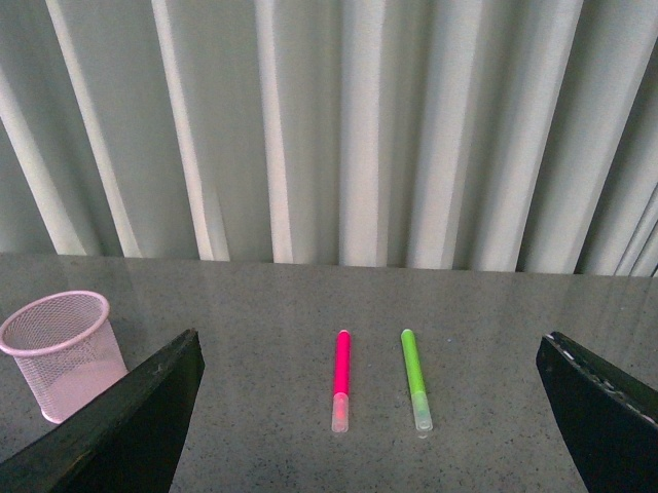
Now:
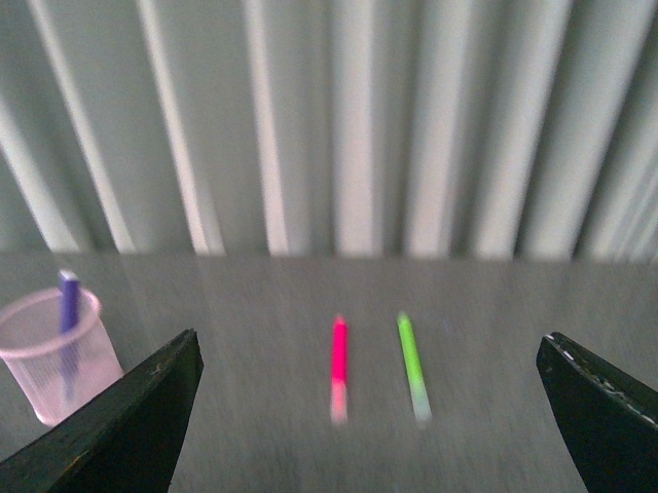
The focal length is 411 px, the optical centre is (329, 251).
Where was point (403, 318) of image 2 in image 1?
[406, 329]
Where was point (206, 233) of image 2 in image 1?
[212, 241]
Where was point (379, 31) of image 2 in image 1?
[388, 45]
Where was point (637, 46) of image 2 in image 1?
[642, 66]
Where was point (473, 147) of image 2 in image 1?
[478, 161]
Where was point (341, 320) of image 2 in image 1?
[345, 329]
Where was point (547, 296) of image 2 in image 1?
[550, 310]
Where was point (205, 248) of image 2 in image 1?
[210, 255]
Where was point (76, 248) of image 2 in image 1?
[83, 251]
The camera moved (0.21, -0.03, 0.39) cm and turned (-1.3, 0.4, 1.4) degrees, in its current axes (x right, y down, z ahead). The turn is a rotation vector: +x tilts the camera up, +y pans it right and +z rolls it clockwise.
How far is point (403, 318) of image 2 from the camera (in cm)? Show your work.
Same point in image 1: (406, 329)
Lens distortion: small
With the camera's turn undone = (406, 329) rotated by (1.3, -0.4, -1.4) degrees = (404, 317)
Shift in x = 404 - 403 = 1 px, too small to triangulate
Depth by eye ≈ 50.3 cm
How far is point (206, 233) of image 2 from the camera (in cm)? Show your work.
Same point in image 1: (212, 241)
Lens distortion: small
With the camera's turn undone = (212, 241) rotated by (1.3, -0.4, -1.4) degrees = (208, 235)
Shift in x = 208 - 206 = 2 px, too small to triangulate
Depth by eye ≈ 64.5 cm
